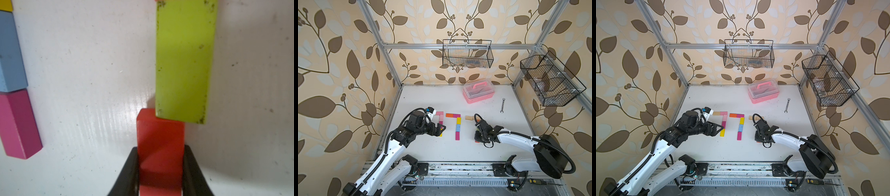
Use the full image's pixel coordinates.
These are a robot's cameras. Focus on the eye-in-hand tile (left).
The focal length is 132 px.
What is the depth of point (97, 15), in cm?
9.2
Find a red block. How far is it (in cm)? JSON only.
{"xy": [159, 131], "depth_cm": 8.0}
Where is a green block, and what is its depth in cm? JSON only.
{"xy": [184, 60], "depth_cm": 7.2}
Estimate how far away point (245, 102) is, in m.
0.084
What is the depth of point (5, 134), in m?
0.122
